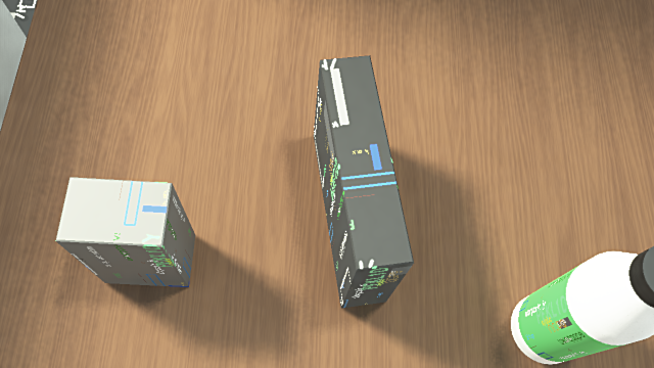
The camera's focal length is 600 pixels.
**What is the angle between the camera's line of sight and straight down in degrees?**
23°

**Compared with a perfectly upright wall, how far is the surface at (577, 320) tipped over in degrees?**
0°

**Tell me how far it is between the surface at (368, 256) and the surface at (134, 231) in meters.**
0.131 m

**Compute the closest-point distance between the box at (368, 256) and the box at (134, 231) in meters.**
0.096 m

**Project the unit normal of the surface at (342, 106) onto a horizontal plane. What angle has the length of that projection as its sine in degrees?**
0°

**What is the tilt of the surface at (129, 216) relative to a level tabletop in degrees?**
0°

